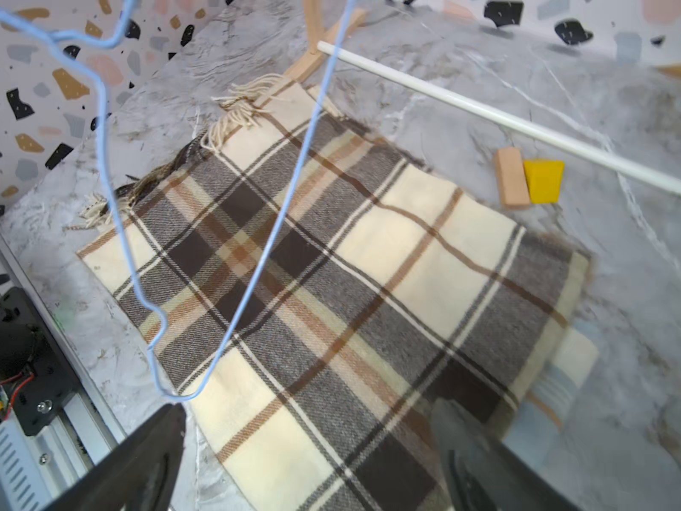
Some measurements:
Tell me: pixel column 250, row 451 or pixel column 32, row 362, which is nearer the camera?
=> Pixel column 250, row 451, it seems.
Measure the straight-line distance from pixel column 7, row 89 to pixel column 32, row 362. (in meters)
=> Around 0.42 m.
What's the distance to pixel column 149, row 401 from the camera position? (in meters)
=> Its depth is about 0.31 m.
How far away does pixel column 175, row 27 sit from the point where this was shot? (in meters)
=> Somewhere near 0.56 m.
